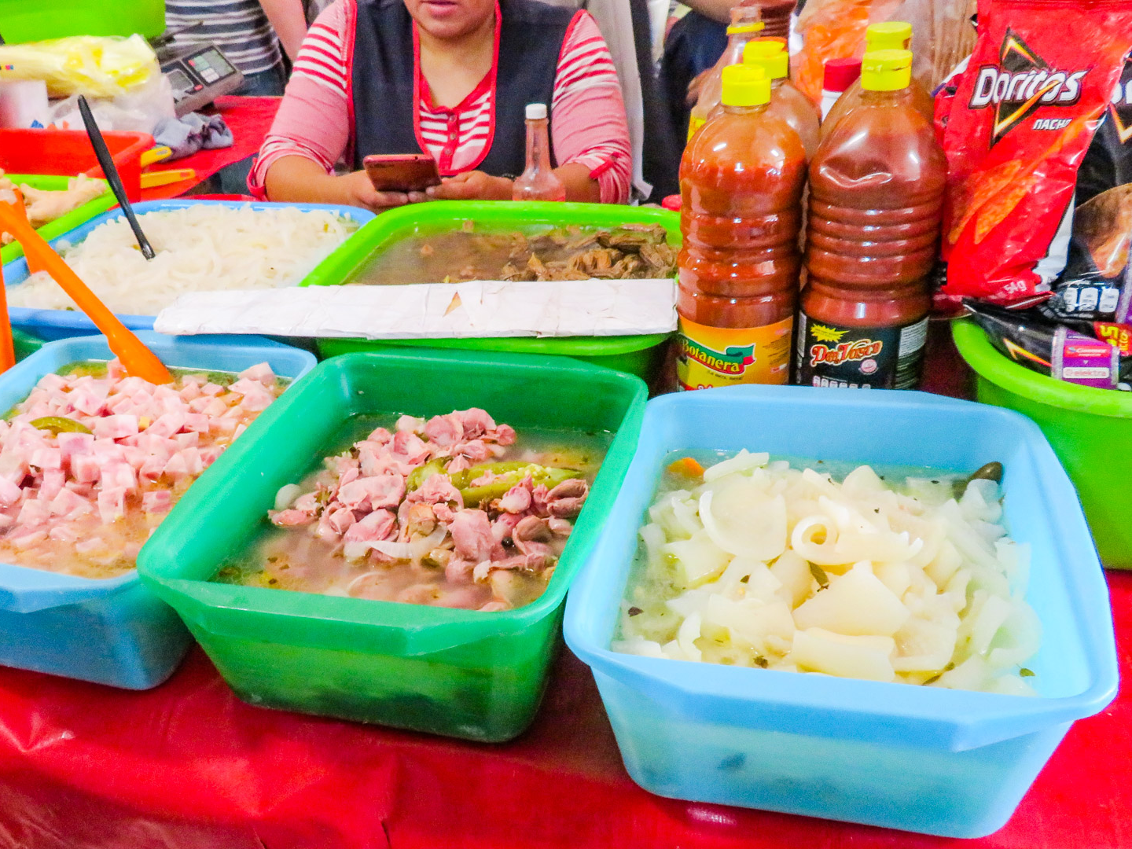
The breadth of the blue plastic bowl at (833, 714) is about 11.6 in.
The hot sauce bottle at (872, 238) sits 30.3 in from the camera.
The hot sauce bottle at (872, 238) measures 3.4 in across.
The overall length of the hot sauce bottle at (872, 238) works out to 9.0 in.
